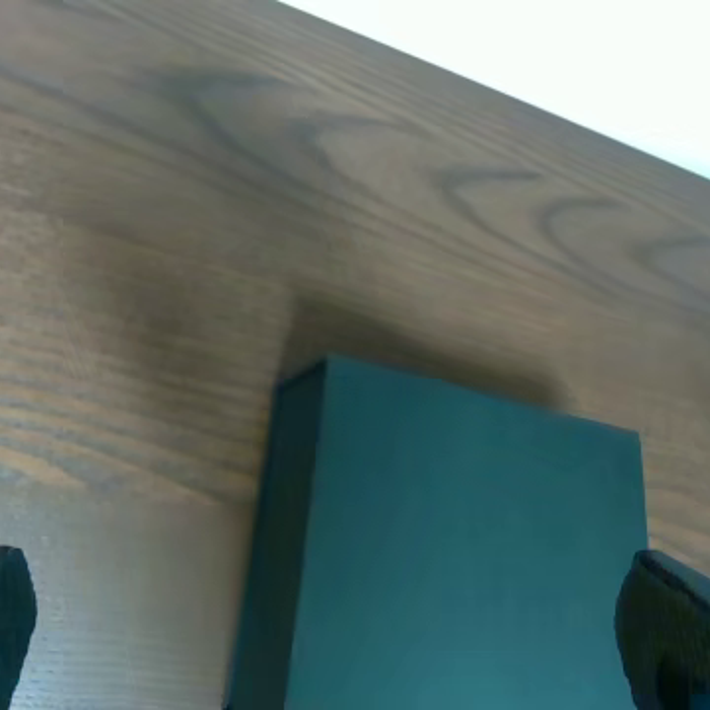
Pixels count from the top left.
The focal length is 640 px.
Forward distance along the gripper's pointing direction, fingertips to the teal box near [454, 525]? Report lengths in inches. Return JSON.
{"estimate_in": 7}
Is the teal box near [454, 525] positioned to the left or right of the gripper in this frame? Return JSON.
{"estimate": "right"}
